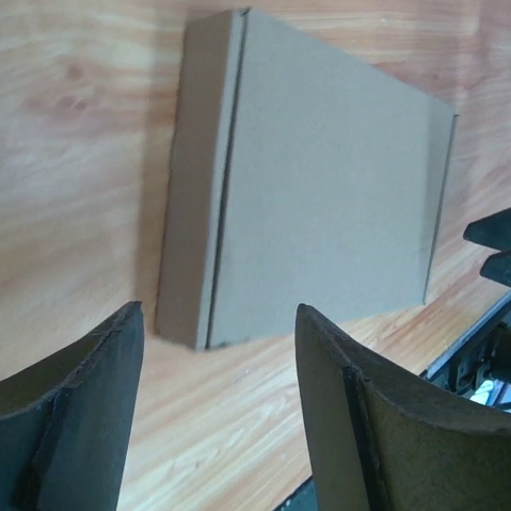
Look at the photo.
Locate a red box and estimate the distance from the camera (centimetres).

no red box in this image

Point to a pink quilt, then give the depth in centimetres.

not in the image

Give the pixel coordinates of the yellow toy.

not in this picture

